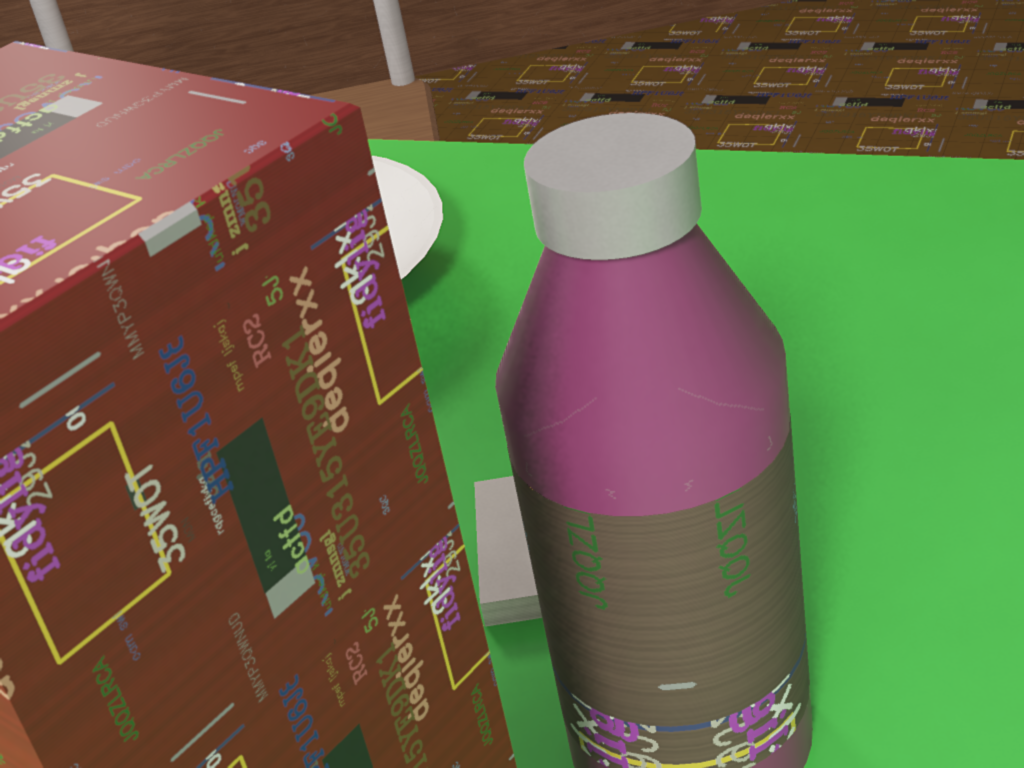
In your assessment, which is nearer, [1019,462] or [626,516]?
[626,516]

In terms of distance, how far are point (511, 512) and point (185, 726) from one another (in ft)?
0.746

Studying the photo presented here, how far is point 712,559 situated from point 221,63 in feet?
9.279

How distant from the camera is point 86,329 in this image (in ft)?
0.511

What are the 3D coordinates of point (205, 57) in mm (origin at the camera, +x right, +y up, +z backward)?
(-604, 644, -2948)

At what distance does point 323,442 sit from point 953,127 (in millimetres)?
2429

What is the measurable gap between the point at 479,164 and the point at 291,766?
0.429m

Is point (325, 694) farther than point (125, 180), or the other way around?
point (325, 694)

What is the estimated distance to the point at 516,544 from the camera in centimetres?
39.4

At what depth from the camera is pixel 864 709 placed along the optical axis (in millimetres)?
339

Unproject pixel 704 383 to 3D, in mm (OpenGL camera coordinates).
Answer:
(34, 0, -263)

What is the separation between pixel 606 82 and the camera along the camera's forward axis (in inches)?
111.72

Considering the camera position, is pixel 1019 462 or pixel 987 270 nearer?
pixel 1019 462

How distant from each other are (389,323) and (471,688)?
6.6 centimetres

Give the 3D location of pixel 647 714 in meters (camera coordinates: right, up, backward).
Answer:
(0.027, -0.067, -0.301)

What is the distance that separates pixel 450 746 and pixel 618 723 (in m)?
0.086

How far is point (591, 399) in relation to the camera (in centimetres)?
26.4

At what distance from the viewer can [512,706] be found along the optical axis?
14.09 inches

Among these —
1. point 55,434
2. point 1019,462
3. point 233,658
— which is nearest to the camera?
point 55,434

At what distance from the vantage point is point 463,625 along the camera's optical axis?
223 millimetres

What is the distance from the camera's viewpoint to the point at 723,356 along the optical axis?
264mm

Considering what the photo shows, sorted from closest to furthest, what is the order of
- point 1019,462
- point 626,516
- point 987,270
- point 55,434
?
point 55,434 < point 626,516 < point 1019,462 < point 987,270

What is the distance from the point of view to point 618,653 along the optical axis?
294 mm
